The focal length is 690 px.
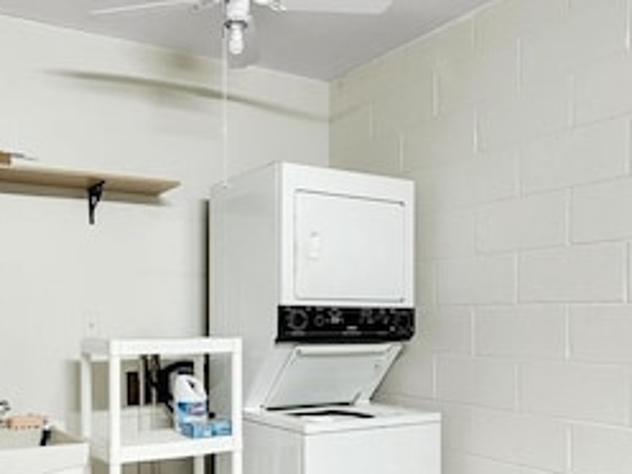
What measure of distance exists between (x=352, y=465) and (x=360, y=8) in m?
1.55

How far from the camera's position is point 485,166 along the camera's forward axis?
2.91 meters

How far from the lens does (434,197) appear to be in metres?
3.11

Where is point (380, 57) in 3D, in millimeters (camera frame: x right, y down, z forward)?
(269, -828, 3413)

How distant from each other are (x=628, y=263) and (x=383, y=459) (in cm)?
106

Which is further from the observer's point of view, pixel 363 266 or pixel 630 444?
pixel 363 266

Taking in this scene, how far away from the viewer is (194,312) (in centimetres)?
312

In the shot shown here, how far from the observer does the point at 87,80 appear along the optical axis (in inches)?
115

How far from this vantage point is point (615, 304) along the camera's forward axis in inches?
95.5

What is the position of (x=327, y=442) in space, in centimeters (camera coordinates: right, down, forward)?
(3, 74, 243)

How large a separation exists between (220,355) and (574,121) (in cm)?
156

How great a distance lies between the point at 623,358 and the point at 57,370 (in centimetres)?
208

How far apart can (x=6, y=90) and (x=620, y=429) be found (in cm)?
257

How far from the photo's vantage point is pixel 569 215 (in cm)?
260

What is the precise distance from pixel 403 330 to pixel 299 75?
145 cm

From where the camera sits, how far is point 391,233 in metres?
2.91

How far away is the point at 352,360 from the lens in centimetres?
288

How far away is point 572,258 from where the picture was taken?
2570mm

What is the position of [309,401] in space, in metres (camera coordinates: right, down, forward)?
(-0.05, 0.71, 2.91)
